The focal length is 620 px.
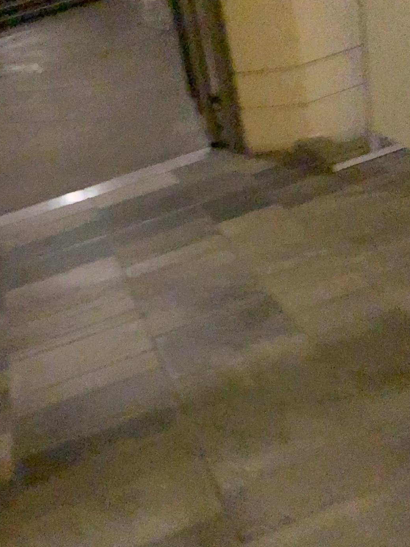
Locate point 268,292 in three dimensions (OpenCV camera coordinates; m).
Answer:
(0.22, 0.07, 2.21)

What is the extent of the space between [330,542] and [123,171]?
2598mm

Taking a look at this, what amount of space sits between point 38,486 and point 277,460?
0.64 m

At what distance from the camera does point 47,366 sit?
2.11 metres

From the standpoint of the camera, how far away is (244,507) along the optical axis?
58.1 inches

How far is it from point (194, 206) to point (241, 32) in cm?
87

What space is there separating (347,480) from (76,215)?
6.92 feet

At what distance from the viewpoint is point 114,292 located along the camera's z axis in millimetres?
2436

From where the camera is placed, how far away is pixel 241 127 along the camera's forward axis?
329 cm

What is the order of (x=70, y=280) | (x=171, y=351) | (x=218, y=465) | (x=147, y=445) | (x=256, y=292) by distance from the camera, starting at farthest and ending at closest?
(x=70, y=280)
(x=256, y=292)
(x=171, y=351)
(x=147, y=445)
(x=218, y=465)

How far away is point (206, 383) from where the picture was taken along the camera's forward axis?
1878 mm

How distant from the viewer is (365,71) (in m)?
2.70

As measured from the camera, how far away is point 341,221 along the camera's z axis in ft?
8.30

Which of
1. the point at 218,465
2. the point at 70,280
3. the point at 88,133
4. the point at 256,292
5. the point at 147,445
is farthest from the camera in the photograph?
the point at 88,133

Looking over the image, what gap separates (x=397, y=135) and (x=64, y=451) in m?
1.83

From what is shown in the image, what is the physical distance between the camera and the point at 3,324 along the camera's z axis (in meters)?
2.40

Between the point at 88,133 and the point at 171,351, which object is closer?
the point at 171,351

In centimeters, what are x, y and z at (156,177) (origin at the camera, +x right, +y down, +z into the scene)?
(-26, -52, 337)

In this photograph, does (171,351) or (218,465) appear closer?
(218,465)

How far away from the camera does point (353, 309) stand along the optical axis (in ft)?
6.64

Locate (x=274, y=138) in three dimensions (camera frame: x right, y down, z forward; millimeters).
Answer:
(355, -693, 3250)

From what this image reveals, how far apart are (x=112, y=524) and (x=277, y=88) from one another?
2.27 metres

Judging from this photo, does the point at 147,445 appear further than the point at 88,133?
No
